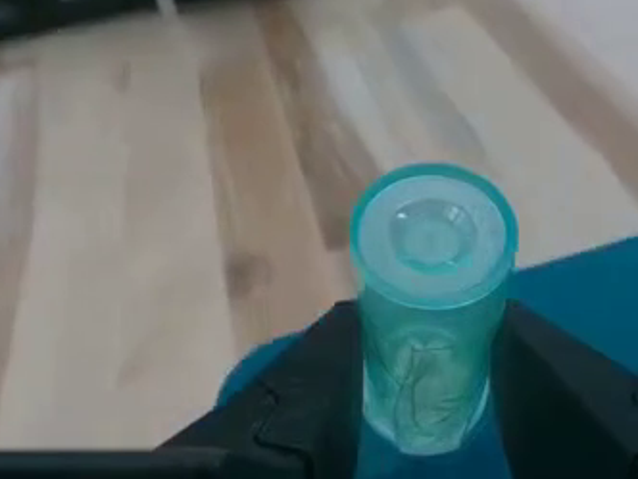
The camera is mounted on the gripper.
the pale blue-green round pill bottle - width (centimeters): 2.1
